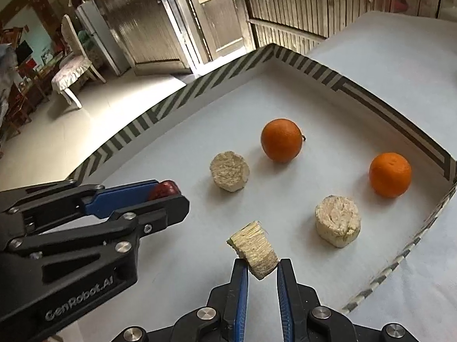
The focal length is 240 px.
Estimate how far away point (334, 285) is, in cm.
13.9
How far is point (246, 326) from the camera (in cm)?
13.8
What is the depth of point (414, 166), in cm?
15.8
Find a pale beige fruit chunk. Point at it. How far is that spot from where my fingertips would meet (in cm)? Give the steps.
Where the fingertips would meet: at (259, 271), depth ~ 12.9 cm
Pale beige fruit chunk: at (254, 249), depth ~ 11.4 cm
Ahead = object depth - fingertip depth = 11.4 - 12.9 = -1.5 cm
Right of the fingertips ~ -0.3 cm
Down from the fingertips ~ -1.5 cm
Total distance = sqrt(ahead**2 + right**2 + down**2) = sqrt((-1.5)**2 + (-0.3)**2 + (-1.5)**2) = 2.1 cm
